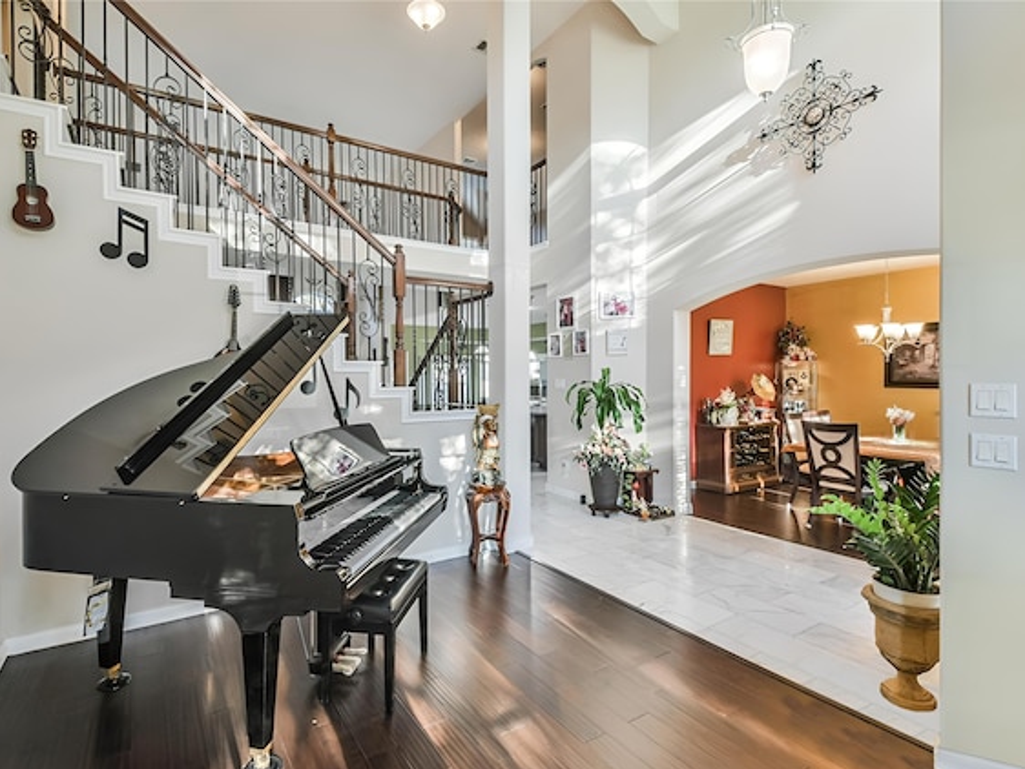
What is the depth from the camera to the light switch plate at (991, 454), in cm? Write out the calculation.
Edges: (969, 451), (1017, 451)
True size across the view ≈ 15.8 cm
Size in the image = 1017 - 969 = 48 px
Focal length ≈ 530 px
Depth = focal length * true size / size in the image = 530 * 15.8 / 48 = 174.5 cm
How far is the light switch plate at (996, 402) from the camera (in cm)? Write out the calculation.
Edges: (969, 400), (1017, 400)
True size across the view ≈ 15.8 cm
Size in the image = 1017 - 969 = 48 px
Depth = focal length * true size / size in the image = 530 * 15.8 / 48 = 174.5 cm
